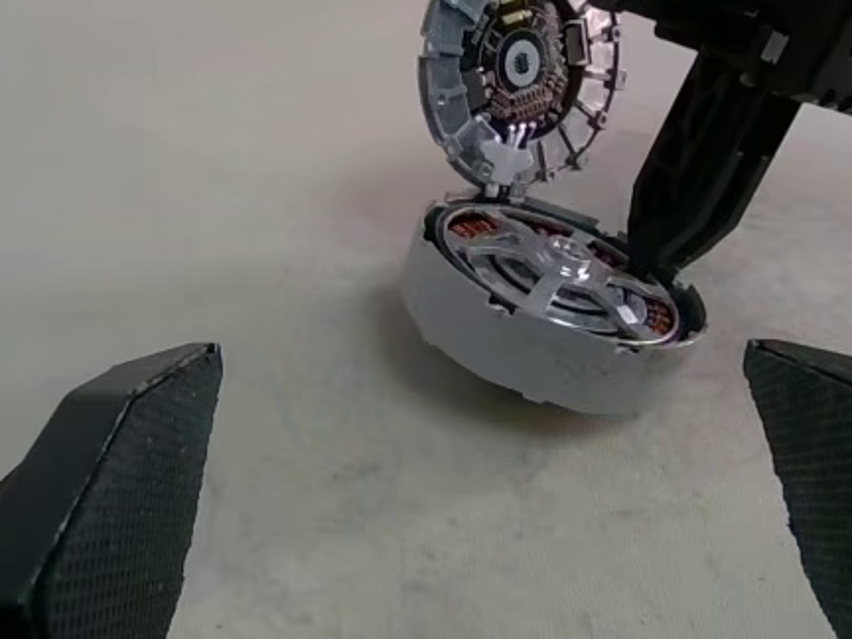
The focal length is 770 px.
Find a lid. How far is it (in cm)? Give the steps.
Position in the image: (521, 77)
Edges: (421, 94), (616, 23)
Span in pixels = √((616 − 421)² + (94 − 23)²) = 208 px
Physical span ≈ 6.9 cm
Distance from the camera = focal length × physical span / span in pixels = 770 × 6.9 / 208 = 25.5 cm
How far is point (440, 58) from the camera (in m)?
0.238
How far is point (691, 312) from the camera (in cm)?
23.3
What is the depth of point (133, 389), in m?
0.078
